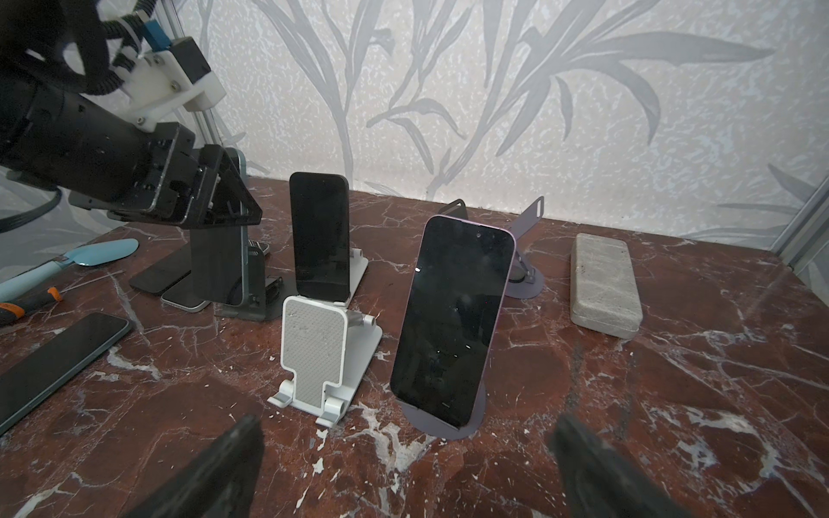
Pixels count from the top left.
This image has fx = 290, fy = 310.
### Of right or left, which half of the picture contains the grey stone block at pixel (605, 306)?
right

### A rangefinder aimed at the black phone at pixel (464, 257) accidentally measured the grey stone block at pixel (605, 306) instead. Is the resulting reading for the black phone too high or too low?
too high

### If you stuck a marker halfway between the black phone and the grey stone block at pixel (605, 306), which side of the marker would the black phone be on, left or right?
left

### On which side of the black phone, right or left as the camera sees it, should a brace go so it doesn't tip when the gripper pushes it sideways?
right

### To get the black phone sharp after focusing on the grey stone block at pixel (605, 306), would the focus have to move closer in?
yes

